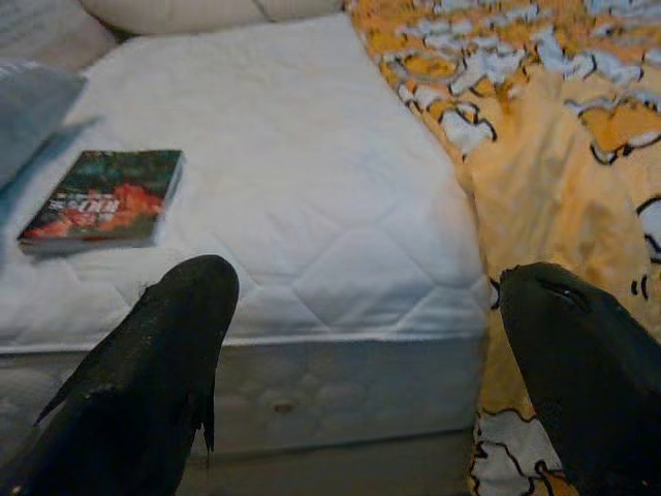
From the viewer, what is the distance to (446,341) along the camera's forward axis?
47.7 centimetres

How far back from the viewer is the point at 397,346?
47.8 centimetres

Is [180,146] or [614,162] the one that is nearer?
[614,162]

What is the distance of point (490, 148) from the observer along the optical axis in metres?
0.468

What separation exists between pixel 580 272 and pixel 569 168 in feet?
0.366

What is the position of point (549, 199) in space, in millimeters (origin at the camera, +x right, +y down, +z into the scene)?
(227, -54, 443)

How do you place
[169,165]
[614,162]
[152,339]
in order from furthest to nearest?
[169,165], [614,162], [152,339]

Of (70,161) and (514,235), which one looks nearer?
(514,235)

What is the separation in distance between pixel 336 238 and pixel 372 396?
0.699ft

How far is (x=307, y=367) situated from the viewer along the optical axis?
48.8 centimetres

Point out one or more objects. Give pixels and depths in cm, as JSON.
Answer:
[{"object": "book", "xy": [98, 198], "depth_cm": 51.5}]

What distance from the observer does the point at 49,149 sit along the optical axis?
659mm

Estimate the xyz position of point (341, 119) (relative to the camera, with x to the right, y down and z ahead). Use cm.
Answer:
(1.1, -21.1, 67.7)

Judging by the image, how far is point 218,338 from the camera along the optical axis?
90 mm

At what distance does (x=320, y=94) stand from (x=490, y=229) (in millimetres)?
467

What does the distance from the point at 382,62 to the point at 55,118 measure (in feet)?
1.929

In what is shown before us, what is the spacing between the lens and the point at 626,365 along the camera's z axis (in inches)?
2.45

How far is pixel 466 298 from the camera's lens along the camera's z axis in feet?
1.491
